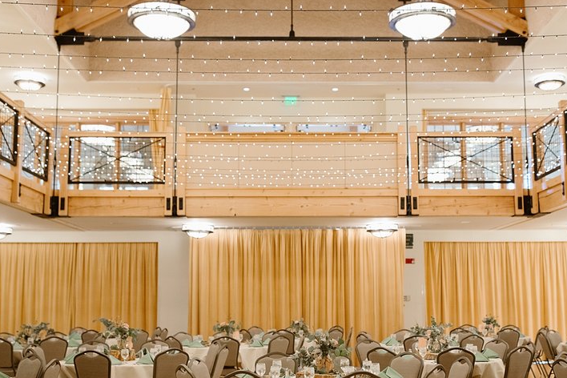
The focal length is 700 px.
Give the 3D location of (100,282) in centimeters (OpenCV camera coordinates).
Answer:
(-387, 197, 1490)

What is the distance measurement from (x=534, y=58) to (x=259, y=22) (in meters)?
5.33

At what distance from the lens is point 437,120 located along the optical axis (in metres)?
14.8

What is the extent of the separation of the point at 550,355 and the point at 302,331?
12.2 feet

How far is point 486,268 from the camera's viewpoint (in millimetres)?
14999

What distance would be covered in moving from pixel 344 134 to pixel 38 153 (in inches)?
200

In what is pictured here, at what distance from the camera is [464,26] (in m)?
14.1

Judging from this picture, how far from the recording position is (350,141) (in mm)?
12375

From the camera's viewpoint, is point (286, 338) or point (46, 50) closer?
point (286, 338)

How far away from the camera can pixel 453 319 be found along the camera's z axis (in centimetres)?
1477

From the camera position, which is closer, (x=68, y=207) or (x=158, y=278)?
(x=68, y=207)

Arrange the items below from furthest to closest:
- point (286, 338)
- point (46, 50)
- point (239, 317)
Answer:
point (239, 317) > point (46, 50) > point (286, 338)

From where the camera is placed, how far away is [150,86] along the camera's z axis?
14231 millimetres

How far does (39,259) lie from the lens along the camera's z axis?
1503 cm

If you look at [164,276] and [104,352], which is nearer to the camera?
[104,352]

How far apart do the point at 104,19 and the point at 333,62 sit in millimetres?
4500

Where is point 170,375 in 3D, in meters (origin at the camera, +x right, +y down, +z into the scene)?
(-1.23, 2.03, 7.66)

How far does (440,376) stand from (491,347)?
3.74 meters

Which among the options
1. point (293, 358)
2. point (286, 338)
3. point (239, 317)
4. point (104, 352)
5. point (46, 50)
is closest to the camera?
point (293, 358)

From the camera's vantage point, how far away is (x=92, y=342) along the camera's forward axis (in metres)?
9.50

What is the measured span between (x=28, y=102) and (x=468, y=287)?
1007 cm

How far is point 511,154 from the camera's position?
11.7 meters

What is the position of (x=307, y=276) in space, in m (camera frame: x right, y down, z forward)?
(0.50, 1.78, 14.28)
